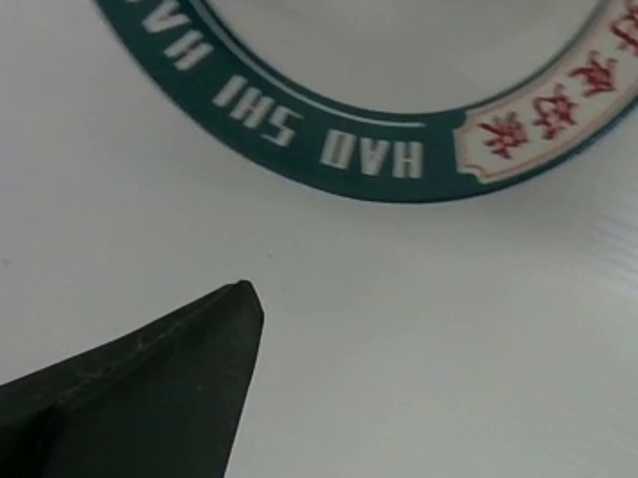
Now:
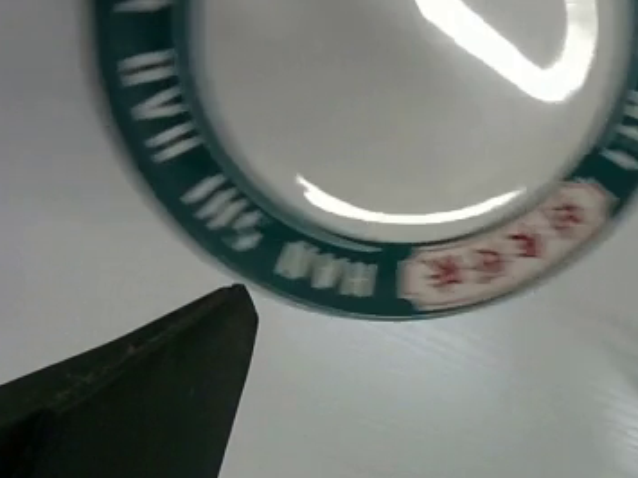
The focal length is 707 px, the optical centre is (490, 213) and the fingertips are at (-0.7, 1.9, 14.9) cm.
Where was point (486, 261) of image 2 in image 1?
[550, 110]
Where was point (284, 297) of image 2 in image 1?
[333, 195]
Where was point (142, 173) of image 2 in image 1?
[163, 88]
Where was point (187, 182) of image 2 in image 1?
[214, 86]
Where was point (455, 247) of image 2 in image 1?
[511, 100]
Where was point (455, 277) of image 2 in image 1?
[519, 137]
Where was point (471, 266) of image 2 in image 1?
[534, 120]
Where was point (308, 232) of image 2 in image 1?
[348, 115]
